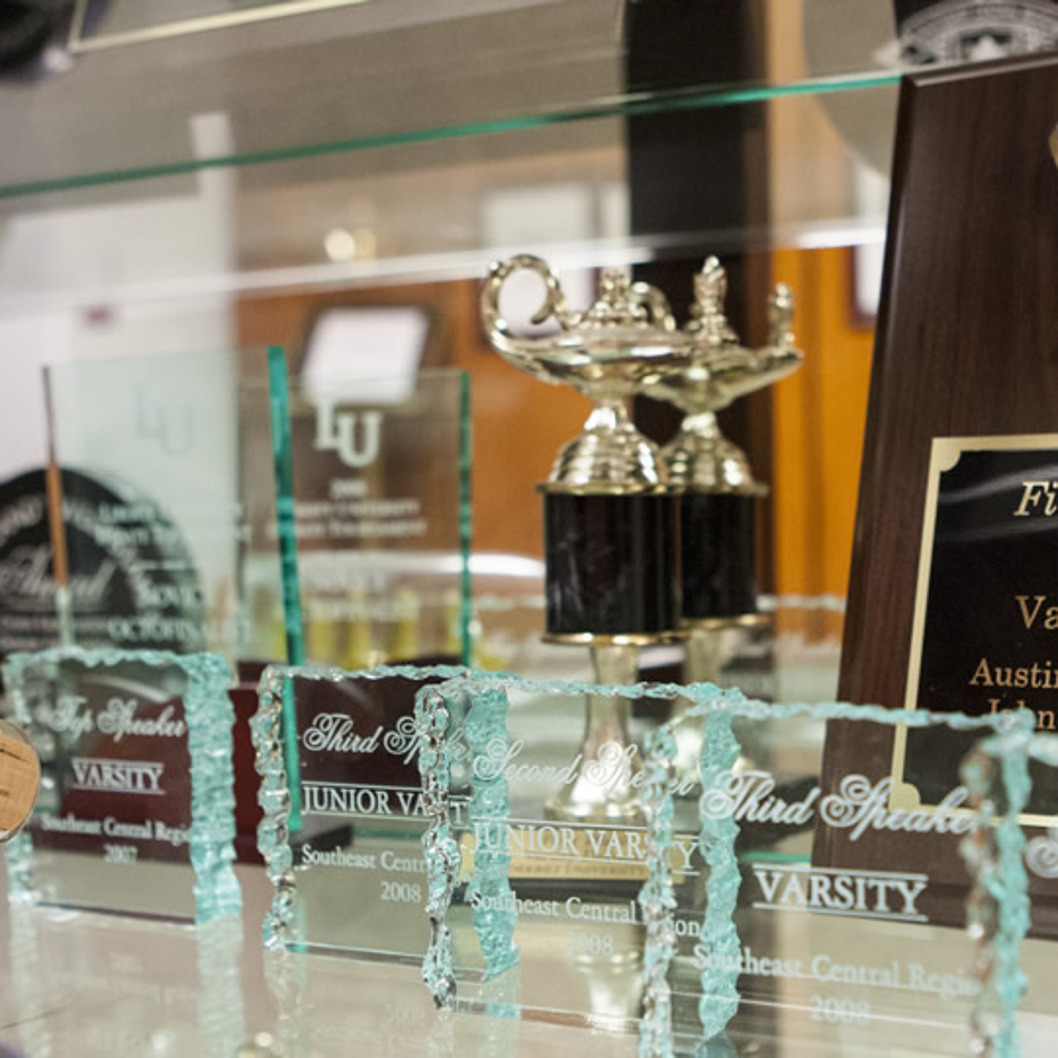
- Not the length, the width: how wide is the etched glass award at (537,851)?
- ~3.5 inches
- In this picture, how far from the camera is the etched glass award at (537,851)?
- ~22.3 inches
